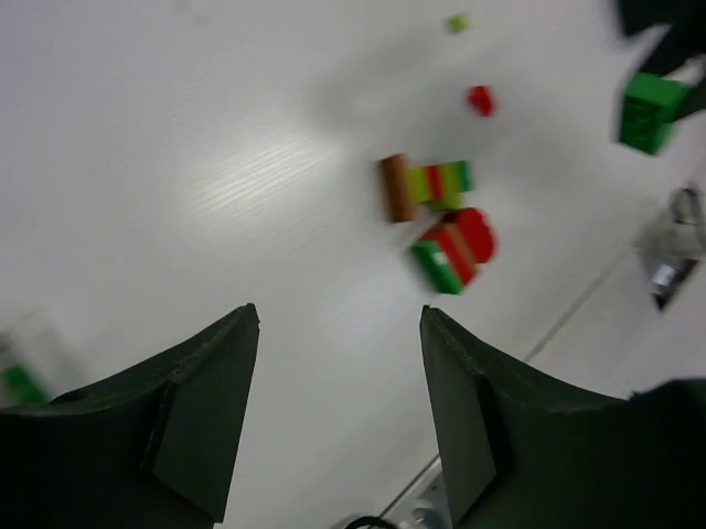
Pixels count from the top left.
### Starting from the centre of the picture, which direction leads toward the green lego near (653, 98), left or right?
Right.

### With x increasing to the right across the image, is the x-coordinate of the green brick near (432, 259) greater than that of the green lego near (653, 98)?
No.

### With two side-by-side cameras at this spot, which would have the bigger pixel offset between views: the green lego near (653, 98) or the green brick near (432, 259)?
The green lego.

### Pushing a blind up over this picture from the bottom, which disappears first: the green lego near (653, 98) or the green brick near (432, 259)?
The green brick.

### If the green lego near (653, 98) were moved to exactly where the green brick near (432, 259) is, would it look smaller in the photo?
Yes.

